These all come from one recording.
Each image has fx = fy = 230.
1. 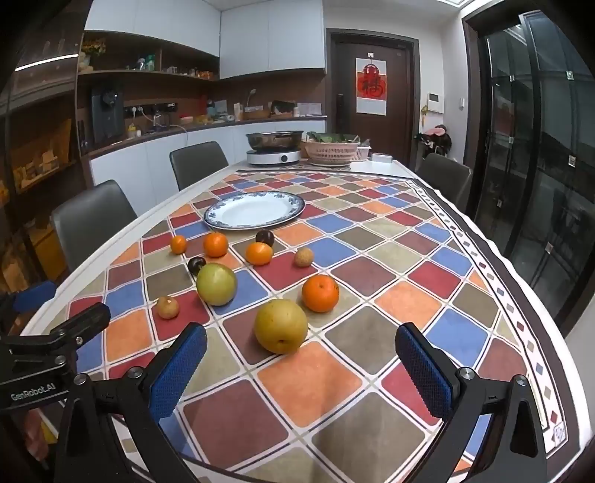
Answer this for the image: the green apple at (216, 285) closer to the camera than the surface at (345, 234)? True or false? true
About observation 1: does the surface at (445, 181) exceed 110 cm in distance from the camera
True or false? false
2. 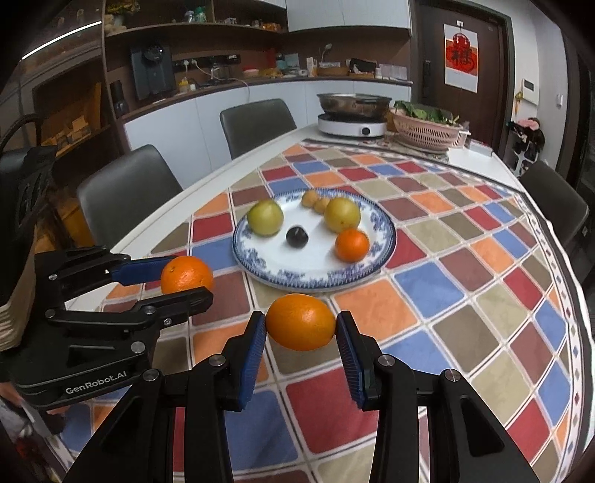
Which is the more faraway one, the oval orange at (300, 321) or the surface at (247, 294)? the surface at (247, 294)
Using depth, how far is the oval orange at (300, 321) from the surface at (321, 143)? approx. 65.4 cm
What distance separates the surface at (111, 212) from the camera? approx. 56.9 cm
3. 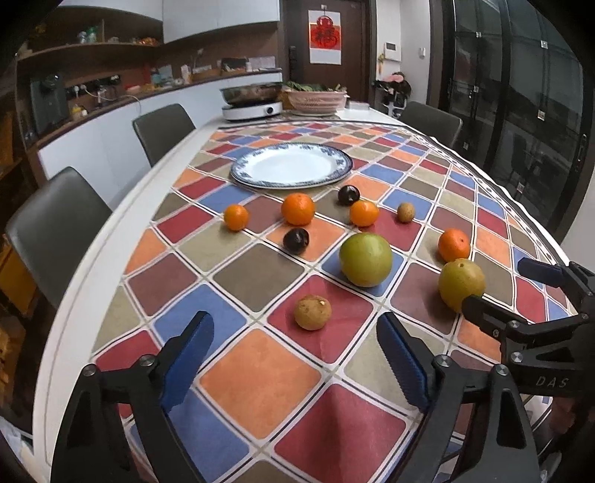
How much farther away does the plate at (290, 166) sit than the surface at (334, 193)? approx. 7.3 cm
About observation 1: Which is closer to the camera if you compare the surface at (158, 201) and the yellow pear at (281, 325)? the yellow pear at (281, 325)
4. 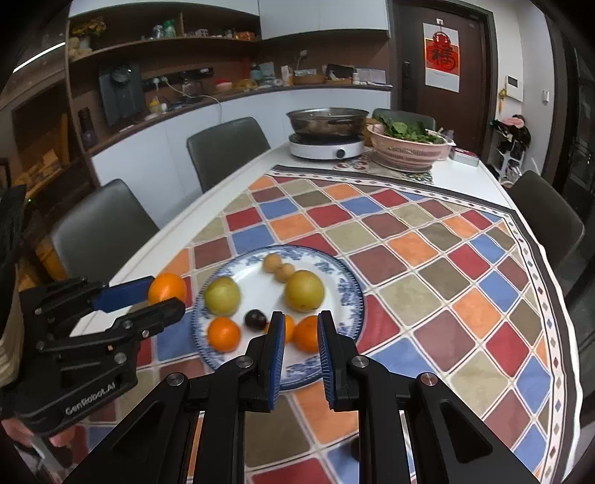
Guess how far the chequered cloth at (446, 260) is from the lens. approx. 31.8 cm
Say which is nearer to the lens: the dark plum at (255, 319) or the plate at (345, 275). the dark plum
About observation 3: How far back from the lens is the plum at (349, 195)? approx. 28.8 cm
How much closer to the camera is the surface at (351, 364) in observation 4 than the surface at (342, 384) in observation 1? 9.8 cm
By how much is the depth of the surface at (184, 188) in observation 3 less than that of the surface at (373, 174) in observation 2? 8.7 cm
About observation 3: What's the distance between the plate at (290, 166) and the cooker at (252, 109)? approx. 50.2 cm
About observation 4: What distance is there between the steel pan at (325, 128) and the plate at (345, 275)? approx. 47.6 cm
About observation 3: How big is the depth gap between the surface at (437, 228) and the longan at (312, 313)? approx. 10.1 cm
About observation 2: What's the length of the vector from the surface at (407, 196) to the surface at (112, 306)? approx. 51.5 cm
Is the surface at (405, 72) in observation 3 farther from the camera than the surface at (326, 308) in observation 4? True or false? true
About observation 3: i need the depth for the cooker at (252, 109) approx. 71.1 cm
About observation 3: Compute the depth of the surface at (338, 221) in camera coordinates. approx. 27.6 cm
